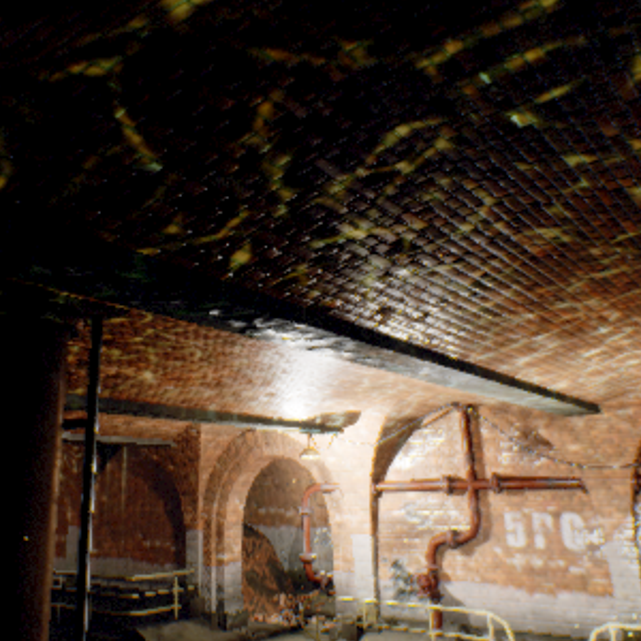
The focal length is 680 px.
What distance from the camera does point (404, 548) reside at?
48.6 feet

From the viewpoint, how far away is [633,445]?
1228 cm

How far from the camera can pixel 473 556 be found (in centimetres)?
1404

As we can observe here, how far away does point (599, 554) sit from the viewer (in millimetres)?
12875

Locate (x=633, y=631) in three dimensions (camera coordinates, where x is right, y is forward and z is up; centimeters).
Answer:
(498, 1226, -498)

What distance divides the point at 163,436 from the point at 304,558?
440 cm

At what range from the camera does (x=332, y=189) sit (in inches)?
147

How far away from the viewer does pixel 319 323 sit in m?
5.35

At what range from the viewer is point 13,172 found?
293 cm

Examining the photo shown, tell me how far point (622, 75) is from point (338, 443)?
12644 mm

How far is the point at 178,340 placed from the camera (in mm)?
7745

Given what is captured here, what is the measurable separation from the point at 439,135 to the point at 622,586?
37.2ft

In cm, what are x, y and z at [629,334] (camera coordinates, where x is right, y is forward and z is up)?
(335, 806, -11)

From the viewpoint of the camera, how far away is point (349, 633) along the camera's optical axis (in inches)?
572

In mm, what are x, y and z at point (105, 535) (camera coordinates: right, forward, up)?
(-6360, 19883, -6185)
